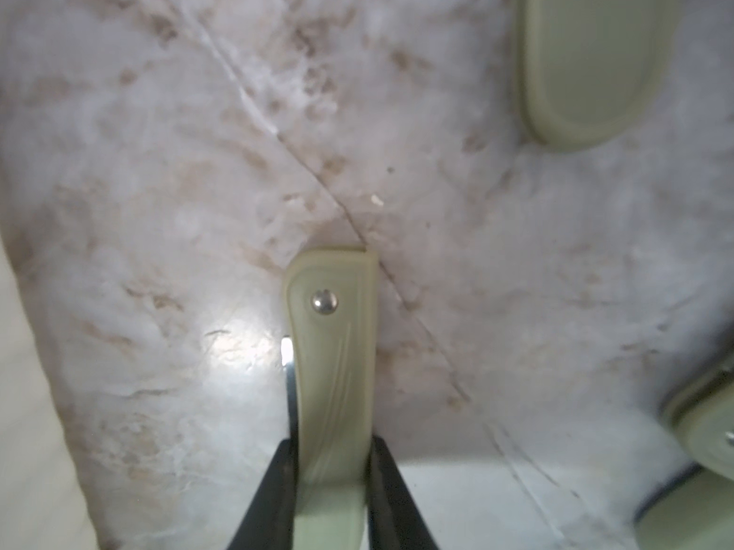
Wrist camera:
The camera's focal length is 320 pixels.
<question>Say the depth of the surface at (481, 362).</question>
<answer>The camera is 8.7 cm from the surface at (481, 362).</answer>
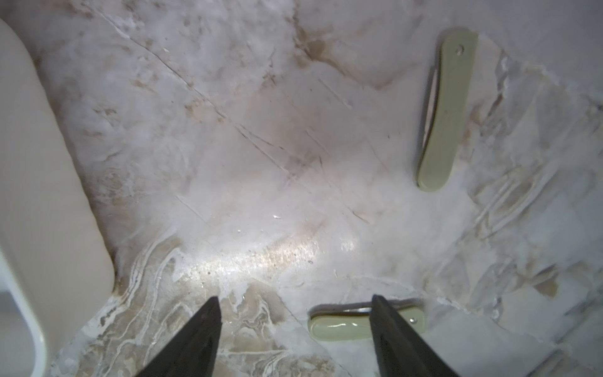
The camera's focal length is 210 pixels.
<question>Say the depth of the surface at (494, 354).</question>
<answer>The camera is 19.3 cm from the surface at (494, 354).</answer>
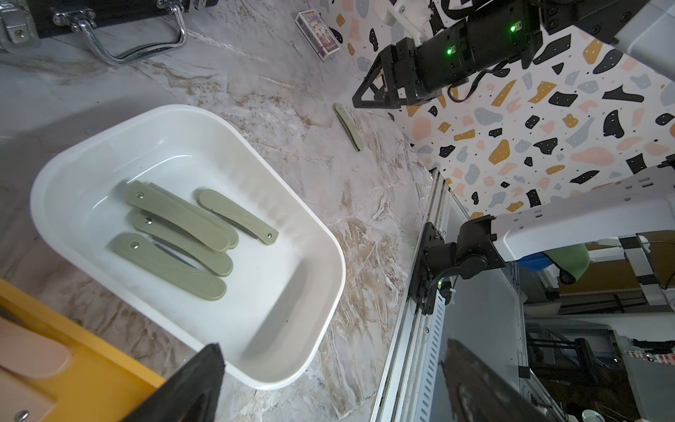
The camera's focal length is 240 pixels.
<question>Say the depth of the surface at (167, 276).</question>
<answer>The camera is 21.6 cm from the surface at (167, 276).</answer>
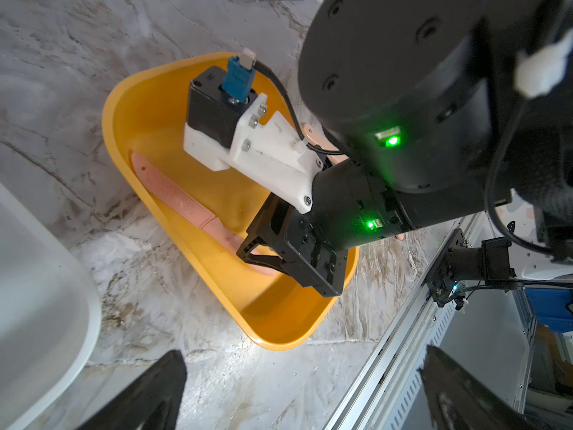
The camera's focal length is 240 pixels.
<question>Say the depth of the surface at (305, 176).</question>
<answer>The camera is 16.1 cm from the surface at (305, 176).</answer>
